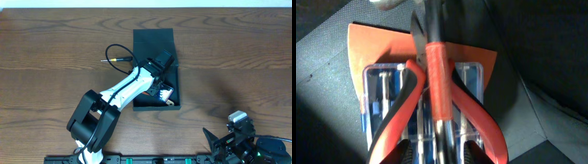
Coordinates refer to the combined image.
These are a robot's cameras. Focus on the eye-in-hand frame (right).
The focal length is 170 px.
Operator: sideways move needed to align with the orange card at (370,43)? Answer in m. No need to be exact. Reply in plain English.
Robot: The lateral offset of the orange card at (370,43) from the gripper fingertips is 0.04 m left.
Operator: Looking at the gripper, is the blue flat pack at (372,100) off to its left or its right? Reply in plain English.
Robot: In this image, the blue flat pack at (372,100) sits on the gripper's left.
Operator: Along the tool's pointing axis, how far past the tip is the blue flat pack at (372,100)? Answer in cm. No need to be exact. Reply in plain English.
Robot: To be level with the blue flat pack at (372,100), the gripper must still advance 1 cm.
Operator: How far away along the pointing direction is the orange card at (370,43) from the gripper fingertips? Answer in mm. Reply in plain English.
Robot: The fingertips would draw even with the orange card at (370,43) after a forward move of 30 mm.
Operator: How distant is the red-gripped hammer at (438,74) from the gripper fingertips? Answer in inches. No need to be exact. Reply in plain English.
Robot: The Euclidean distance from the gripper fingertips to the red-gripped hammer at (438,74) is 2 in.
